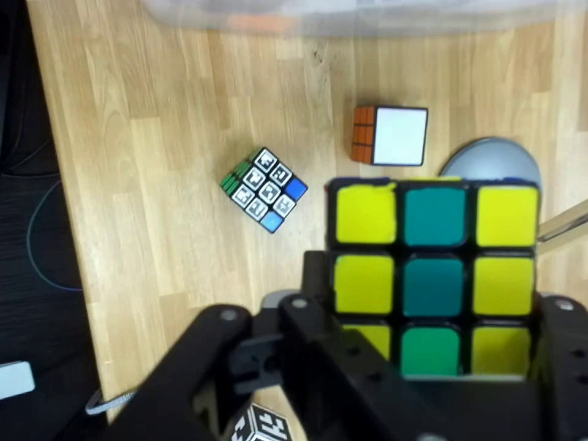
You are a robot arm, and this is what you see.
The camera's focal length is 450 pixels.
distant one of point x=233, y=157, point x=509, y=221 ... Point x=233, y=157
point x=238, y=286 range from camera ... 0.47 m
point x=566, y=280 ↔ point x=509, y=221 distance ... 0.55 m
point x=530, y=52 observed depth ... 0.49 m
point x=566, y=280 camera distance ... 0.57 m
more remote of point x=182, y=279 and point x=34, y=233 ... Point x=34, y=233
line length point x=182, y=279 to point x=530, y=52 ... 0.46 m
